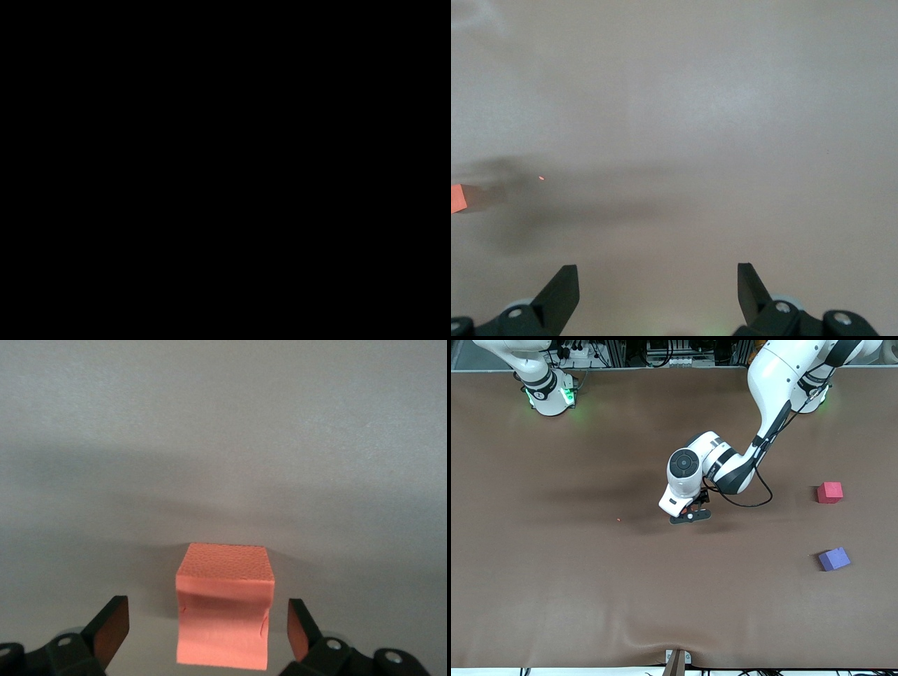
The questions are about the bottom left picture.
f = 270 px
Prompt: distance gripper fingertips→the orange block at [223, 609]? (Unit: centimeters)
Response: 1.0 cm

